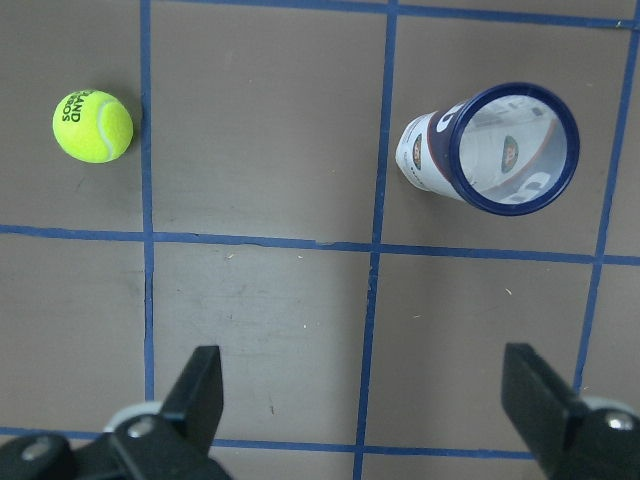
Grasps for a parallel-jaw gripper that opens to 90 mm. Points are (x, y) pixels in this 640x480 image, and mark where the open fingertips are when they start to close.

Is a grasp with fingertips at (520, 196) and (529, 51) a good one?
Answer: No

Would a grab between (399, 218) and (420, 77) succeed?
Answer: No

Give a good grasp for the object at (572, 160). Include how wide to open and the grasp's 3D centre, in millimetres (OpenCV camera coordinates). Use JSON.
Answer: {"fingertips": [[483, 217], [495, 80]], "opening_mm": 90, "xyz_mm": [109, -59, 314]}

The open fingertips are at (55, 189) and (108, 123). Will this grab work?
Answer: No

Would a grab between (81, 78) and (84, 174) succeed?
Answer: Yes

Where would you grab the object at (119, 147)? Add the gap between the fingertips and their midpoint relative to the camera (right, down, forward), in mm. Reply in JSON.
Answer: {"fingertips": [[95, 79], [96, 174]], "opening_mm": 86, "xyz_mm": [-216, -103, 434]}

